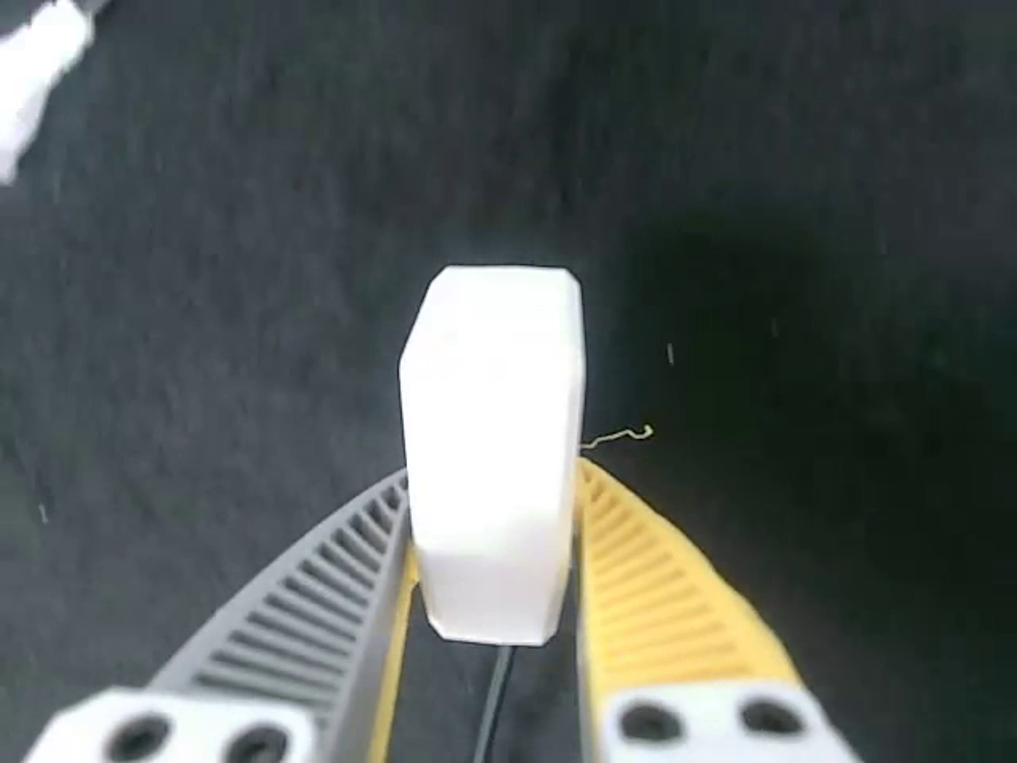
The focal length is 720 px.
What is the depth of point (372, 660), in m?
0.09
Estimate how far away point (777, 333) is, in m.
0.14
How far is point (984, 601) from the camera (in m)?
0.13
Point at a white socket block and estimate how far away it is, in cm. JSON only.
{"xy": [493, 369], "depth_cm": 9.9}
